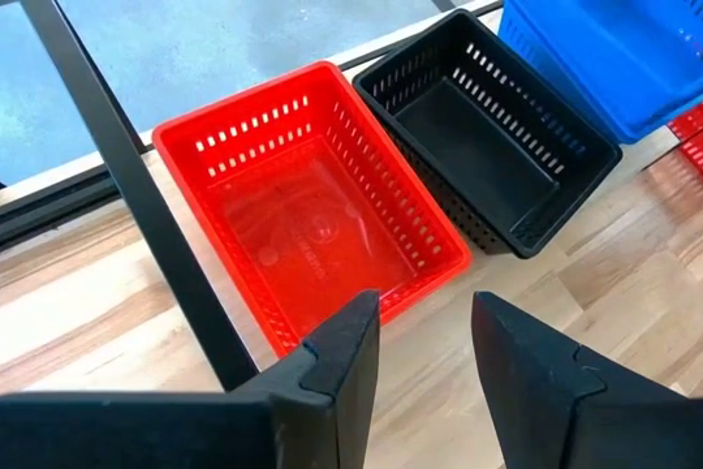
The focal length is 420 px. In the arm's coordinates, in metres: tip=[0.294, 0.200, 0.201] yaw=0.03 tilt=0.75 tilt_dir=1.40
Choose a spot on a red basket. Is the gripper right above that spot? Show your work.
Red basket: pixel (306, 207)
Going straight down, the gripper lands at: (356, 376)
Offset right in the image ≈ -0.043 m
Offset up in the image ≈ 0.106 m
Image right, in the arm's axes = (cos(yaw), sin(yaw)) = (cos(0.03), sin(0.03)) = (1.000, 0.030)
Image up, in the arm's axes = (-sin(yaw), cos(yaw)) = (-0.030, 1.000)
Move = offset right × image right + offset up × image up = -0.043 × (1.000, 0.030) + 0.106 × (-0.030, 1.000) = (-0.046, 0.105) m
Target = tip + move = (0.294, 0.200) + (-0.046, 0.105) = (0.248, 0.305) m
Distance to move = √((-0.046)² + 0.105²) = 0.115 m
Lined up (within 0.02 m)? 0.115 ≥ 0.02, so no
